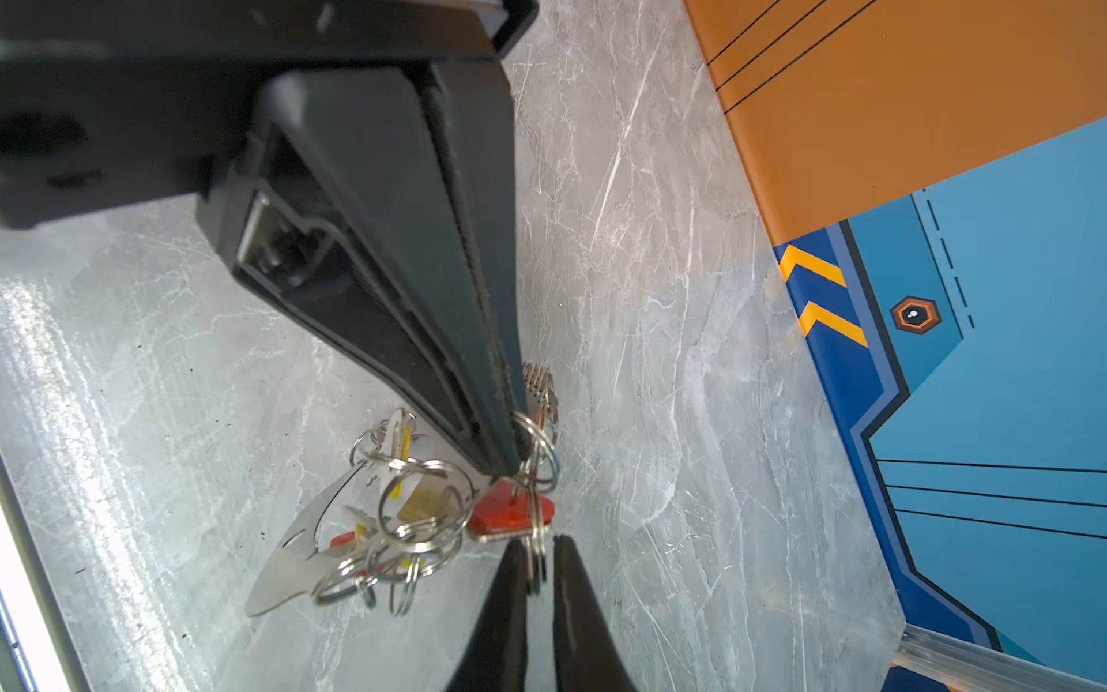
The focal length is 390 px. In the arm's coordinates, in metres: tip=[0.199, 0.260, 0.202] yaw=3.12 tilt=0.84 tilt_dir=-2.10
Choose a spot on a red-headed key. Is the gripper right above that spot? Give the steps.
Red-headed key: pixel (509, 513)
Spot straight below the gripper: (535, 556)
Offset right in the picture ~ -0.005 m
Offset up in the picture ~ 0.009 m
Picture right, in the arm's axes = (cos(yaw), sin(yaw)) = (cos(3.12), sin(3.12)) = (-1.000, 0.022)
Picture up, in the arm's axes = (-sin(yaw), cos(yaw)) = (-0.022, -1.000)
Move = offset right * picture right + offset up * picture up = -0.005 * (-1.000, 0.022) + 0.009 * (-0.022, -1.000) = (0.005, -0.009) m
Goal = tip + move = (0.199, 0.260) + (0.005, -0.009) = (0.204, 0.251) m
Length of the move = sqrt(0.005**2 + (-0.009)**2) = 0.010 m
Lined up (within 0.02 m)? 0.010 < 0.02, so yes
